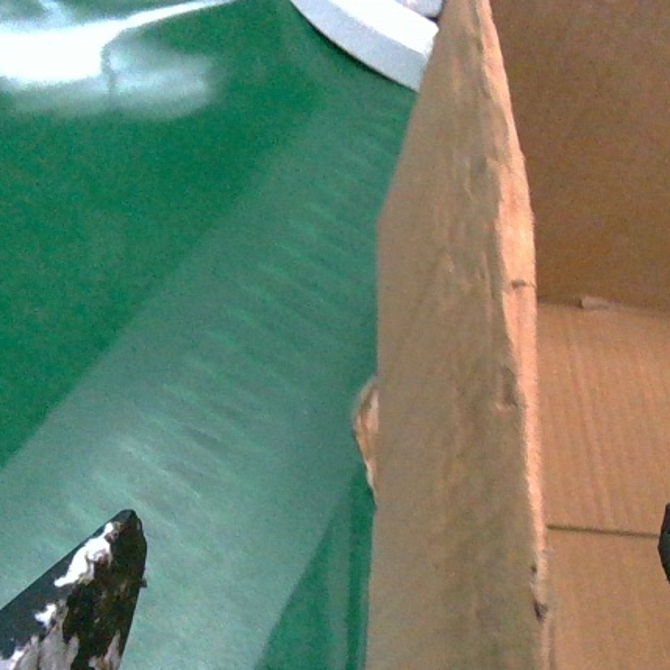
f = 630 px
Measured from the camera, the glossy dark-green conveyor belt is 38 cm away.
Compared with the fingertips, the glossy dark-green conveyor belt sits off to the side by 15 cm to the left.
